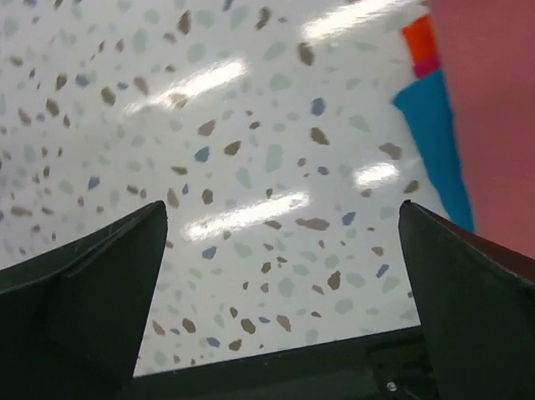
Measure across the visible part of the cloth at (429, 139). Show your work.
True size ≈ 9.1 cm
Opposite edges: (416, 81), (445, 210)
Size in pixels = √((445 - 416)² + (210 - 81)²) = 132 px
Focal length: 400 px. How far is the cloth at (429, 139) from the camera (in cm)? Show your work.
Distance from the camera = focal length × true size / size in pixels = 400 × 9.1 / 132 = 27.6 cm
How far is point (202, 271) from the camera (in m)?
0.418
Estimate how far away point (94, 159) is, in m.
0.418
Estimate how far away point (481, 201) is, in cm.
25.6
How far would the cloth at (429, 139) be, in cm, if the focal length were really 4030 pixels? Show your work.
Distance from the camera = focal length × true size / size in pixels = 4030 × 9.1 / 132 = 277.8 cm
